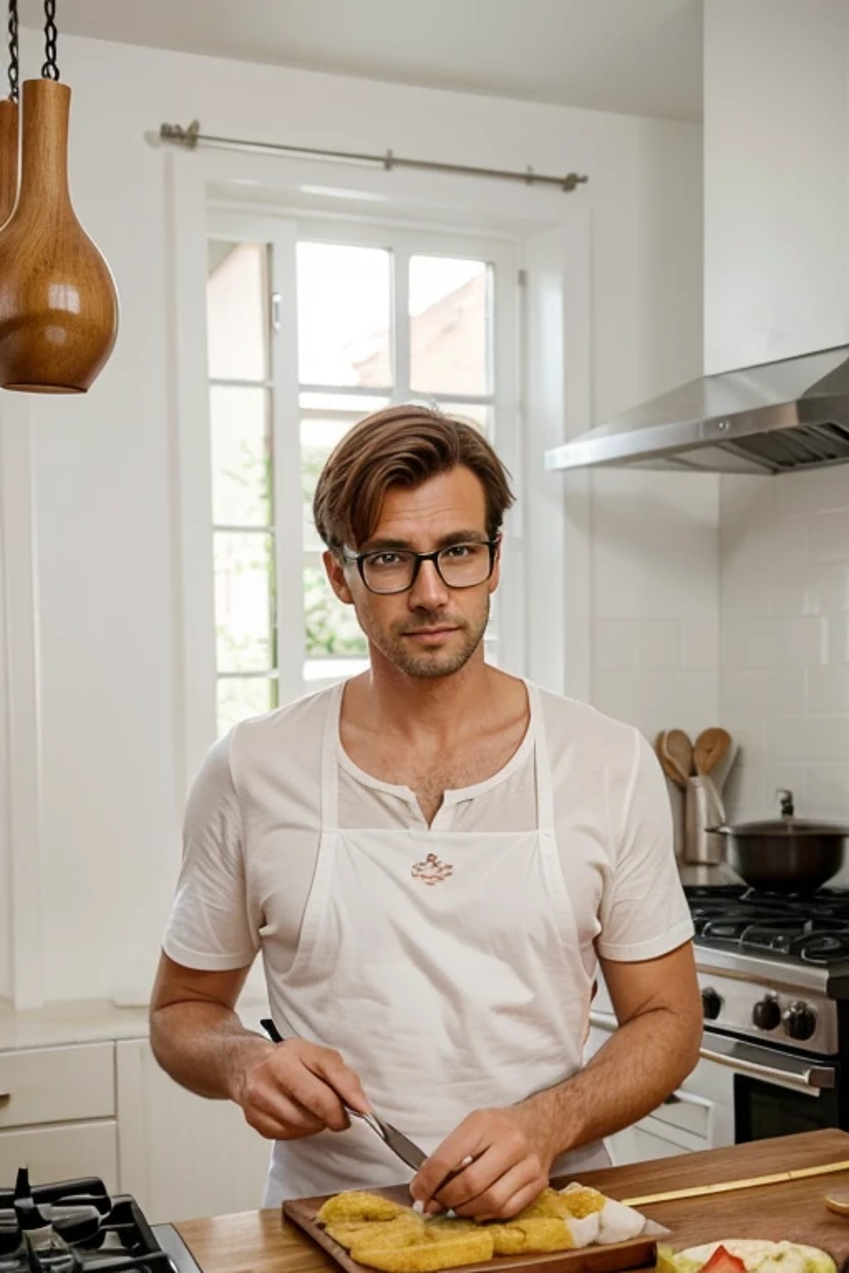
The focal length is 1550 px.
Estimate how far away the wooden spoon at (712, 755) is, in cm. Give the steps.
Edges: (710, 727), (710, 776)
Actual size across the line of sight ~ 12.7 cm
Size in pixels = 776 - 727 = 49 px
Distance = focal length * actual size / size in pixels = 1550 * 12.7 / 49 = 401.7 cm
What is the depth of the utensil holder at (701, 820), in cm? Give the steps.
Edges: (705, 775), (704, 865)
Actual size across the line of sight ~ 22.9 cm
Size in pixels = sqrt((705 - 704)**2 + (865 - 775)**2) = 90 px
Distance = focal length * actual size / size in pixels = 1550 * 22.9 / 90 = 394.4 cm
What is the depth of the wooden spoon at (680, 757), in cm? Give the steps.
Edges: (677, 728), (684, 786)
Actual size across the line of sight ~ 15.1 cm
Size in pixels = sqrt((684 - 677)**2 + (786 - 728)**2) = 58 px
Distance = focal length * actual size / size in pixels = 1550 * 15.1 / 58 = 403.5 cm
